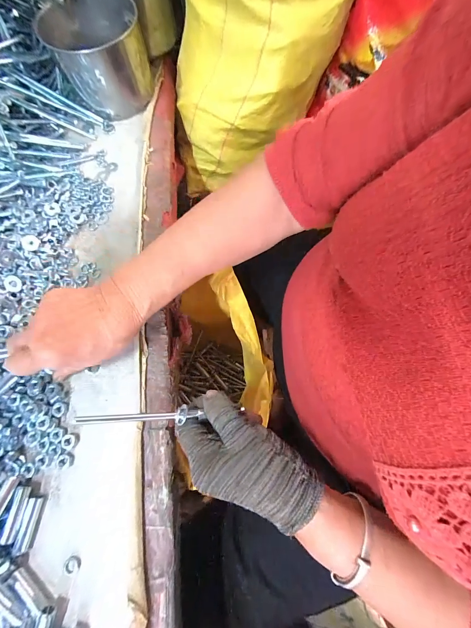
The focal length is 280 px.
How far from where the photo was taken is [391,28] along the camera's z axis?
0.37 m

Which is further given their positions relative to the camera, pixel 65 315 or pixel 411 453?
pixel 65 315

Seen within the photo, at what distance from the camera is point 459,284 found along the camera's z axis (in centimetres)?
15.4

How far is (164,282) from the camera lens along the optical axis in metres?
0.28

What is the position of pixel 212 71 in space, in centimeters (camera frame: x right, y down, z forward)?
(-3.4, -36.8, 41.9)

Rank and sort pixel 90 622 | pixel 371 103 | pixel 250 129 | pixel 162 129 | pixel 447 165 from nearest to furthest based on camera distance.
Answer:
pixel 447 165, pixel 371 103, pixel 90 622, pixel 162 129, pixel 250 129

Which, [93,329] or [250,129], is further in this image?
[250,129]

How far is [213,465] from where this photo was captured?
0.700 feet

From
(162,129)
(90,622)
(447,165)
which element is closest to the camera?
(447,165)

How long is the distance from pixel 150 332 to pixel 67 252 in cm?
15.4

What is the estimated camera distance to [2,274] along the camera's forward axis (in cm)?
32.1

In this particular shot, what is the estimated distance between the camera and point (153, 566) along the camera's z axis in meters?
0.25

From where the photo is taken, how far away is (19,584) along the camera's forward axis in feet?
0.77

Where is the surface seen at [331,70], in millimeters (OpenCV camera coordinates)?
(161, -410, 466)

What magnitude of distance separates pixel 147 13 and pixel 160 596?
27.99 inches

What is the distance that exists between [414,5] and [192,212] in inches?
15.38

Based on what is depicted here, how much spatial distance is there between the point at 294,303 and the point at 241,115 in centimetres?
33.5

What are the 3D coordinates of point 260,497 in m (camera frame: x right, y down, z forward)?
(0.019, 0.136, 0.205)

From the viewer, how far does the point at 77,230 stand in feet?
1.19

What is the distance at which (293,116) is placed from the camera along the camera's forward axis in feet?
1.59

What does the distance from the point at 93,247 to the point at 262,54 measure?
1.181ft

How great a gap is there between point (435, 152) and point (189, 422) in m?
0.26

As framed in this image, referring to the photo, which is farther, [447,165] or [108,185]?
[108,185]
